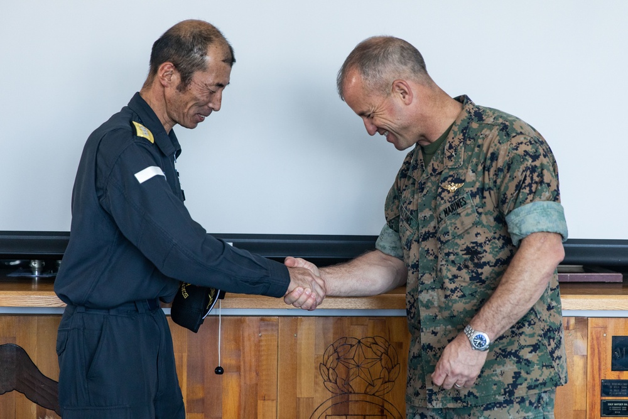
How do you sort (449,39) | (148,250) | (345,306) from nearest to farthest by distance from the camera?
(148,250), (345,306), (449,39)

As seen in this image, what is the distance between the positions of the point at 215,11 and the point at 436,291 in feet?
4.61

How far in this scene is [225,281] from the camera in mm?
1718

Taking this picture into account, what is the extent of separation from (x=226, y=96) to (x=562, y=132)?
1339 millimetres

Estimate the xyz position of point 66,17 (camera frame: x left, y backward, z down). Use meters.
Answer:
(0.96, -2.41, -0.74)

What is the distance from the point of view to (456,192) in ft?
5.46

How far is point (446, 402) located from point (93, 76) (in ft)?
5.79

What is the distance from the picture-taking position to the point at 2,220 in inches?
96.8

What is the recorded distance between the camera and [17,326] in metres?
2.14

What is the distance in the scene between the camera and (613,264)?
8.23 feet

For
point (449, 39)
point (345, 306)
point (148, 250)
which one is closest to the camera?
point (148, 250)

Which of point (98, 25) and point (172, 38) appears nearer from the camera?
point (172, 38)

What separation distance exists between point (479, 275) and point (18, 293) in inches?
57.8

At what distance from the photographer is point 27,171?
2443 mm

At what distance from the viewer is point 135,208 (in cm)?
159

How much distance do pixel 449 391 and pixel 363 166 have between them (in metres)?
1.04

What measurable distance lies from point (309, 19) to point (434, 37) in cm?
50

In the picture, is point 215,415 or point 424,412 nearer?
point 424,412

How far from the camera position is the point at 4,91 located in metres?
2.42

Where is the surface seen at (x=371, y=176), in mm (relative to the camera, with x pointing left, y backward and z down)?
(-229, -2482, -132)

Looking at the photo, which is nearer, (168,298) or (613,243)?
(168,298)

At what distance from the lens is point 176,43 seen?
178 cm

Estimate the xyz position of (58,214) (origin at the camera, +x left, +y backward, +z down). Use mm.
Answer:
(1010, -2467, 20)
